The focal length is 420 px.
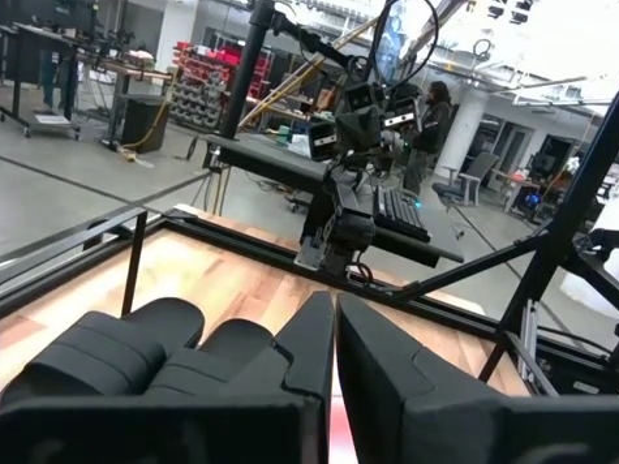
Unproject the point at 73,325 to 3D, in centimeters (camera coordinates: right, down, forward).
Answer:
(-21.5, 8.5, 37.4)

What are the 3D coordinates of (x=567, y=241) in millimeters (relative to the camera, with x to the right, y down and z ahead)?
(473, 18, 784)

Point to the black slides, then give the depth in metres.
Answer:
[136, 343], 0.365 metres

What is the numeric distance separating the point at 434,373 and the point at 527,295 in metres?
0.891

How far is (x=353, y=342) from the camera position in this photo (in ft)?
0.267

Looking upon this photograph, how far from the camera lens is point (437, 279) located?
900 millimetres

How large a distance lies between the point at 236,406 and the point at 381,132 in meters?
0.656

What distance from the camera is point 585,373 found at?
0.869 metres

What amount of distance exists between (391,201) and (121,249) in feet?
3.074

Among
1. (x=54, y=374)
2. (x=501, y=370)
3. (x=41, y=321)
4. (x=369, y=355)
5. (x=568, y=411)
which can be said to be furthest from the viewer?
(x=501, y=370)

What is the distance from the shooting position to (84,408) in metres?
0.034

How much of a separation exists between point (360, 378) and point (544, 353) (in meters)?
0.962

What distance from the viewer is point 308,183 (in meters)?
1.245

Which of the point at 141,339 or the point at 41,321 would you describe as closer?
the point at 141,339

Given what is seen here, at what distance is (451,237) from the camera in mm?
1360

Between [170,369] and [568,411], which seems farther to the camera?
[170,369]

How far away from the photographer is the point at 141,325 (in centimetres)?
44.8

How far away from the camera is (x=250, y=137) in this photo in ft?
4.957
